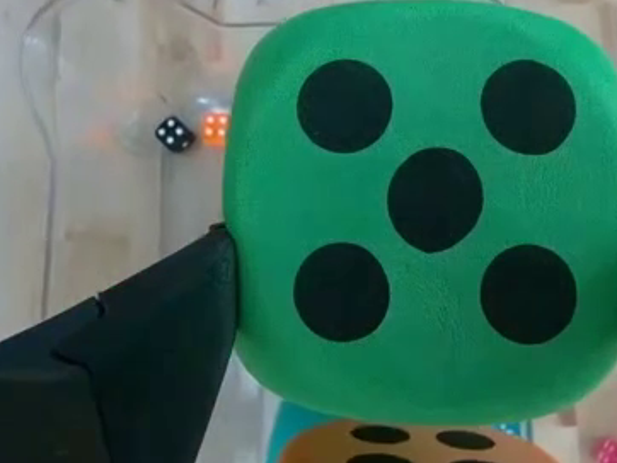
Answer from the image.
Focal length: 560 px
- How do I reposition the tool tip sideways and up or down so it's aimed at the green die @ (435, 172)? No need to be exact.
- Left by 0.00 metres, up by 0.02 metres
